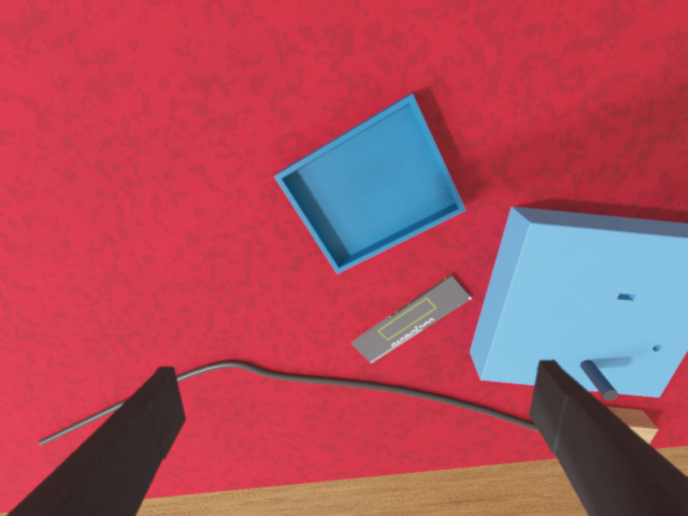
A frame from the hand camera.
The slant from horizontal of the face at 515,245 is 90 degrees.
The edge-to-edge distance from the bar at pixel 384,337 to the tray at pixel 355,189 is 4 centimeters.
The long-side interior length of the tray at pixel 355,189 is 8 centimeters.
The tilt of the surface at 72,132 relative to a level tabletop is 0 degrees.
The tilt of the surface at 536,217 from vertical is 0 degrees.
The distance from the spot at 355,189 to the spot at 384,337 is 11 centimeters.
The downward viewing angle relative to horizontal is 65 degrees.
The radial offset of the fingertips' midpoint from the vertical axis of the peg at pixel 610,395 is 16 centimeters.
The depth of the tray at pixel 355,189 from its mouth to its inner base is 1 centimeter.
